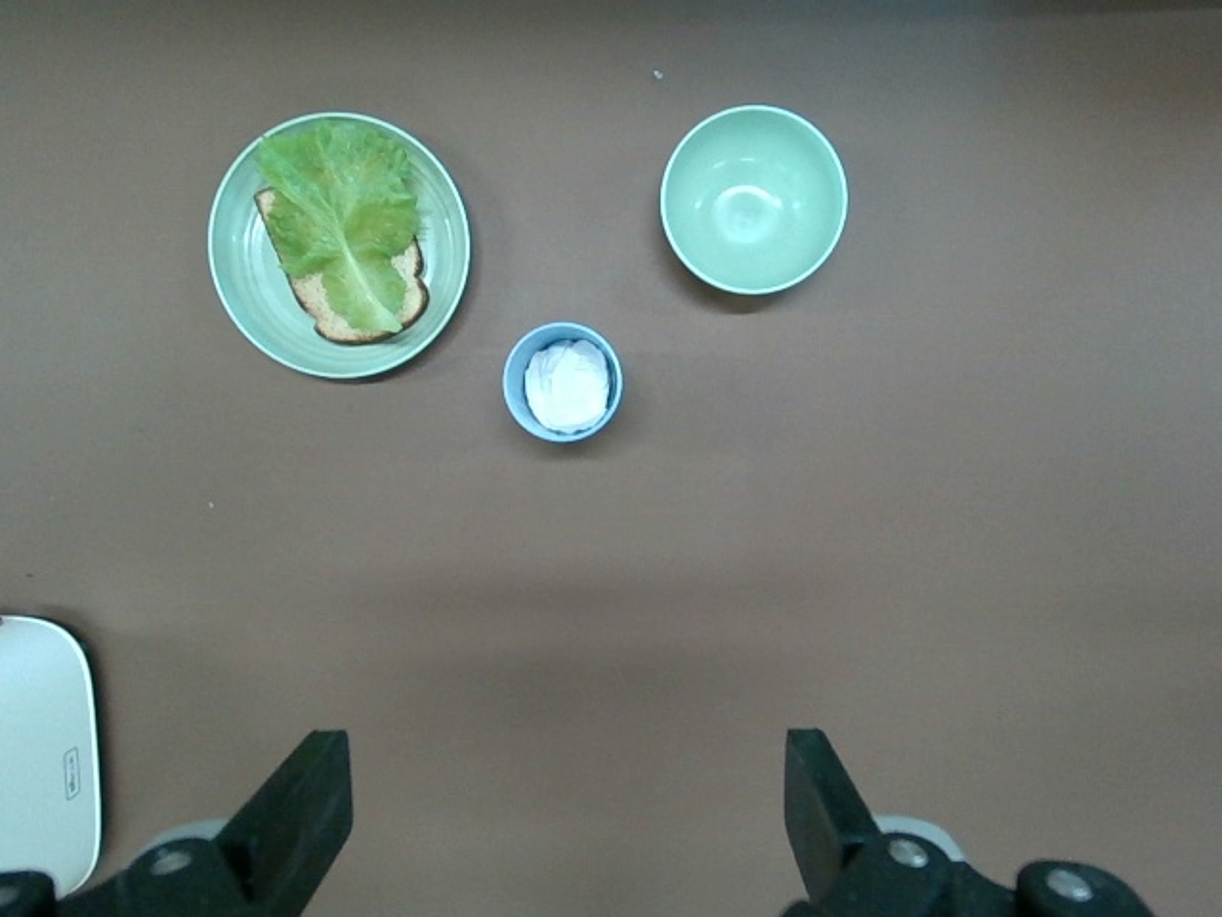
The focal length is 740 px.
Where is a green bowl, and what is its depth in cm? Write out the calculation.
Pixel: (753, 182)
Edges: (754, 106), (754, 293)
Size in the image = 293 - 106 = 187 px
Physical size ≈ 13.2 cm
Depth = focal length · physical size / size in the image = 740 · 13.2 / 187 = 52.2 cm
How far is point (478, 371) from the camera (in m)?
0.59
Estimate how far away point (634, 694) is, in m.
0.61
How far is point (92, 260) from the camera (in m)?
0.58
